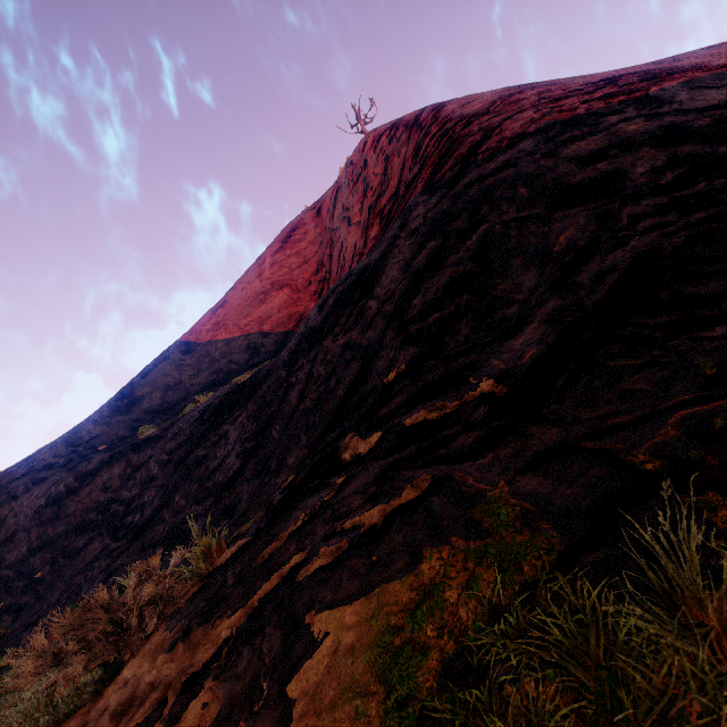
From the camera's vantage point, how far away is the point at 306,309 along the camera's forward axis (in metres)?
12.8

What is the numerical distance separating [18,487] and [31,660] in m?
13.4

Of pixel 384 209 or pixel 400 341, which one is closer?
pixel 400 341

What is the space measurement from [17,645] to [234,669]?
8502mm

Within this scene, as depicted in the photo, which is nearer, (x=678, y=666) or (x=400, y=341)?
(x=678, y=666)

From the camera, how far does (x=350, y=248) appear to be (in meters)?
10.3

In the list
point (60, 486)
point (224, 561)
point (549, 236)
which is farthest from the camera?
point (60, 486)

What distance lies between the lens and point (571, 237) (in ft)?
10.9

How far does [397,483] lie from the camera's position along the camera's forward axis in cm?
219

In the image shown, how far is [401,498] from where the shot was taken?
2.02 m

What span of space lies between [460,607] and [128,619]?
301 cm

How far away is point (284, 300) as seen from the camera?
44.5 ft

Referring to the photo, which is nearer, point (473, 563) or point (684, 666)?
point (684, 666)

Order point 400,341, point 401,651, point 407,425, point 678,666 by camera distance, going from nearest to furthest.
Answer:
point 678,666, point 401,651, point 407,425, point 400,341

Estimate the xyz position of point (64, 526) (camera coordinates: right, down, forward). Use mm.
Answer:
(-8093, 4407, 9828)

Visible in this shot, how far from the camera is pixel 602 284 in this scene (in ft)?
8.70

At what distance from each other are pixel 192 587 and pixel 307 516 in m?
1.58

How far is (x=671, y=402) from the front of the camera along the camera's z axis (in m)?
1.46

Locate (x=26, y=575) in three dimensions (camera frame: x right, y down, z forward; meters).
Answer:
(-8.33, 5.24, 8.99)

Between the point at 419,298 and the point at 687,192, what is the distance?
2478mm

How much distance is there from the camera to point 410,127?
9.06m

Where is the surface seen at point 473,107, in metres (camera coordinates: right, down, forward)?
(2.08, -4.86, 6.90)

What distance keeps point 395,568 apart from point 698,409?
1.35 m
